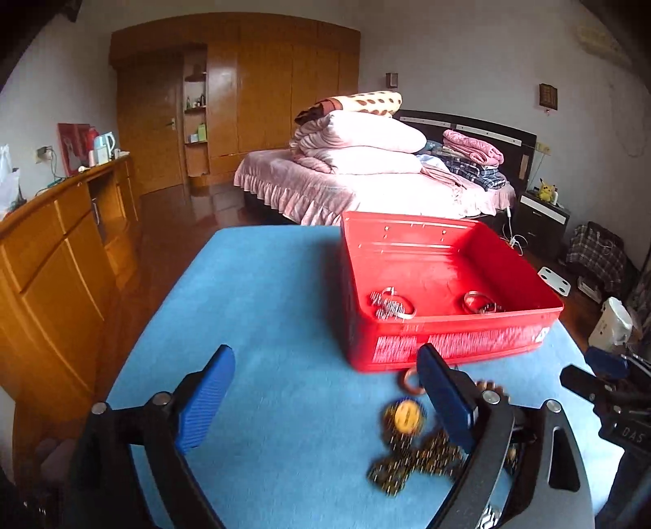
whether point [316, 63] is farther from the viewer than point [154, 215]
Answer: yes
whether point [431, 108] is farther from the viewer than point [494, 139]
Answer: yes
whether point [262, 108] is farther from the viewer than point [320, 221]
Answer: yes
